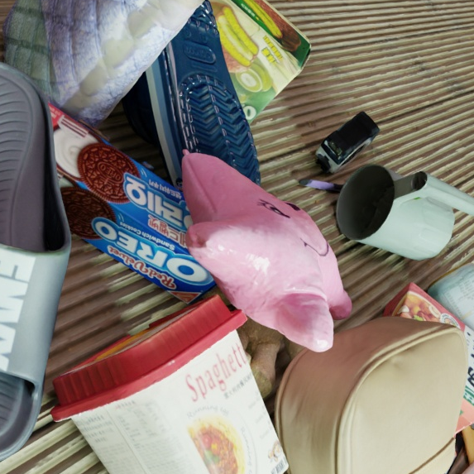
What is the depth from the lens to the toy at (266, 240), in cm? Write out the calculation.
Opposite edges: (186, 203), (351, 304)
Actual span across the view: about 13.9 cm
Span in pixels = sqrt((351 - 186)^2 + (304 - 203)^2) = 193 px
Focal length: about 760 px
Depth = focal length * actual span / span in pixels = 760 * 13.9 / 193 = 54.7 cm
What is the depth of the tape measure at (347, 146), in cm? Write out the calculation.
Opposite edges: (319, 165), (372, 119)
Actual span across the view: about 7.9 cm
Span in pixels = sqrt((372 - 319)^2 + (165 - 119)^2) = 70 px
Depth = focal length * actual span / span in pixels = 760 * 7.9 / 70 = 85.8 cm
